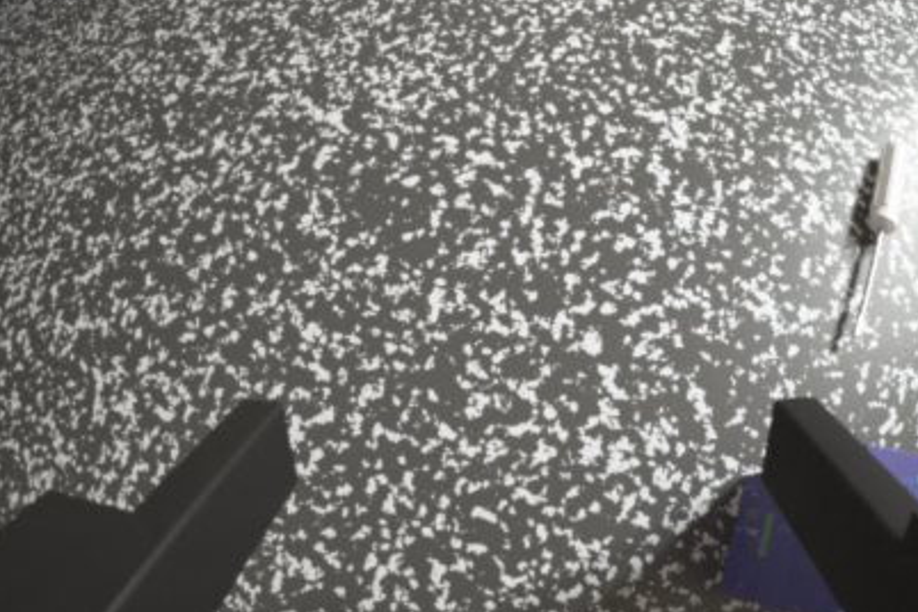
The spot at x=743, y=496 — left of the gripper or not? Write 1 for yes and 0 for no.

0

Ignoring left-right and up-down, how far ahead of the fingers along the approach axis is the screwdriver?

Approximately 15.4 centimeters.

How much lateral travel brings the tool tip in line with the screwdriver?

18.5 centimeters to the right.

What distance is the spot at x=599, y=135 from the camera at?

Approximately 29.8 centimeters.

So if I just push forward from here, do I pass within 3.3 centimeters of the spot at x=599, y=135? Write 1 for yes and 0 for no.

0

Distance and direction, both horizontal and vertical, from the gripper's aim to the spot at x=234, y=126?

16.8 centimeters to the left, 7.7 centimeters up.

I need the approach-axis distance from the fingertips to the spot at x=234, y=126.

Approximately 20.0 centimeters.

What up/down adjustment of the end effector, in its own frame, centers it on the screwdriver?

3.5 centimeters up.

